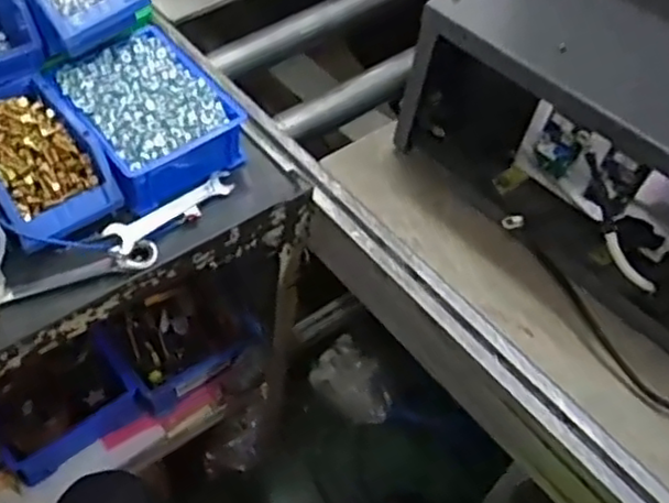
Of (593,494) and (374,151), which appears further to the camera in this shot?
(374,151)

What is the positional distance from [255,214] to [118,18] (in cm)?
26.0

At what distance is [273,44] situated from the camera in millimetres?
1081

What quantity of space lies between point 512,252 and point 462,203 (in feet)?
0.265

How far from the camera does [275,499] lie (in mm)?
1295

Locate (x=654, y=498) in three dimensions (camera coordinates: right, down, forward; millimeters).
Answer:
(258, 204, 603)

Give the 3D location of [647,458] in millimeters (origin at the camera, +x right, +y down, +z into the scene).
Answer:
(260, 176, 623)

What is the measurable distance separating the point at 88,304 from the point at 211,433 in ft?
2.187

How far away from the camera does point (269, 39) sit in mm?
1074

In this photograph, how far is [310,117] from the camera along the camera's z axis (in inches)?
35.71

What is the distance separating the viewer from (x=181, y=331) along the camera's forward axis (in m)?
1.069

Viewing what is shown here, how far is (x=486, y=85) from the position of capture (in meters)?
0.771

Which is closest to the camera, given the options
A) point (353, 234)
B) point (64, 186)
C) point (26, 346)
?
point (26, 346)

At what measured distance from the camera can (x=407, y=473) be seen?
51.83 inches

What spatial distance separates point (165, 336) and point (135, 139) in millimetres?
441

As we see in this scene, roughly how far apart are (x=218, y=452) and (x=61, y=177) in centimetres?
73.1

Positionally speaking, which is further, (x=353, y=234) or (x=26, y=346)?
(x=353, y=234)

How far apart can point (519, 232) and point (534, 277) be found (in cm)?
5.3

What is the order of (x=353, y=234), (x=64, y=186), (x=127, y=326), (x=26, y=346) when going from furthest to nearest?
(x=127, y=326), (x=353, y=234), (x=64, y=186), (x=26, y=346)

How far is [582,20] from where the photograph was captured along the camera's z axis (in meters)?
0.733

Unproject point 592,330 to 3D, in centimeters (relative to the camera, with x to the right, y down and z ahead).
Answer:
(23.5, 7.6, 69.3)

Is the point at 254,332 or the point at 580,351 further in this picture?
the point at 254,332

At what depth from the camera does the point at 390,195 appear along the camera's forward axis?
2.603 ft
